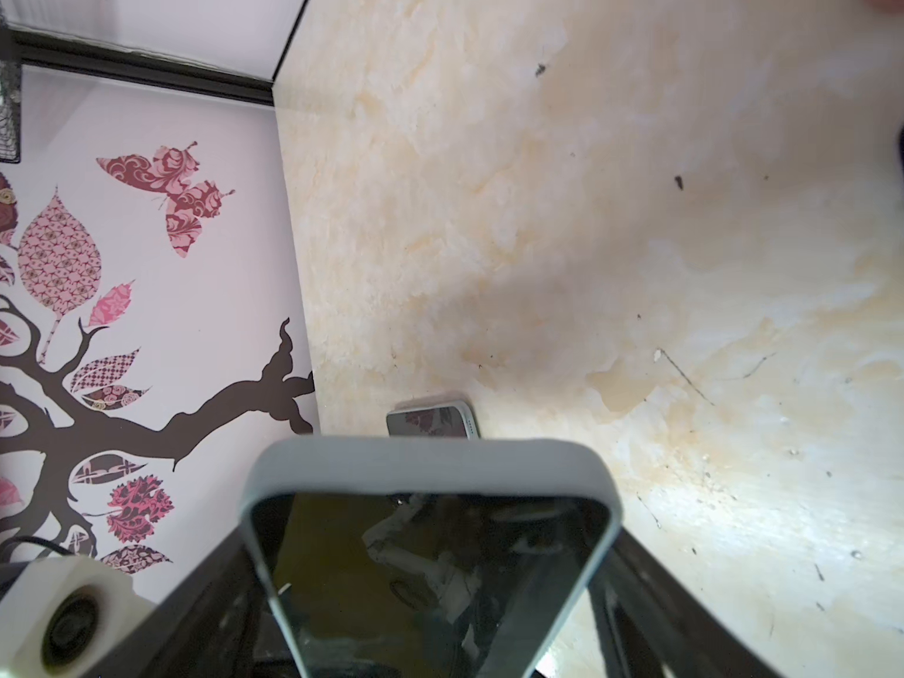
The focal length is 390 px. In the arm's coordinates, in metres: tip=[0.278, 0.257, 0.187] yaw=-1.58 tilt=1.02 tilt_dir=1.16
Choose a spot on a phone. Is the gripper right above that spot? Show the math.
Phone: at (439, 420)
Spot straight below the gripper: (727, 400)
Gap right in the image ~ -0.215 m
Gap up in the image ~ -0.077 m
Image right, in the arm's axes = (cos(yaw), sin(yaw)) = (cos(-1.58), sin(-1.58)) = (-0.009, -1.000)
Image up, in the arm's axes = (-sin(yaw), cos(yaw)) = (1.000, -0.009)
Move = gap right * image right + gap up * image up = -0.215 * (-0.009, -1.000) + (-0.077) * (1.000, -0.009) = (-0.075, 0.216) m
Goal = tip + move = (0.278, 0.257) + (-0.075, 0.216) = (0.203, 0.473) m
Length of the move = sqrt((-0.075)**2 + 0.216**2) = 0.229 m
Lined up (within 0.02 m)? 0.229 >= 0.02, so no
